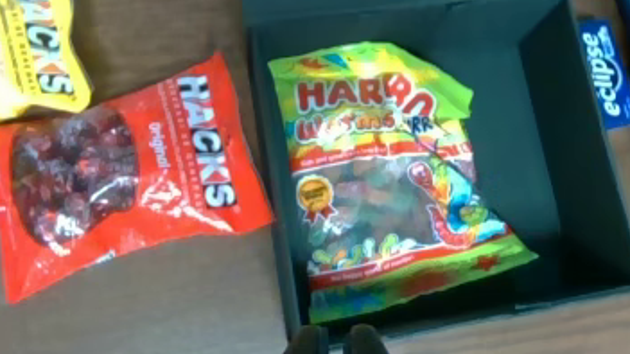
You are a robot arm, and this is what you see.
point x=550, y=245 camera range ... 394 mm
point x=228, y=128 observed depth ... 364 mm
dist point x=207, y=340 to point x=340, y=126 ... 158 mm
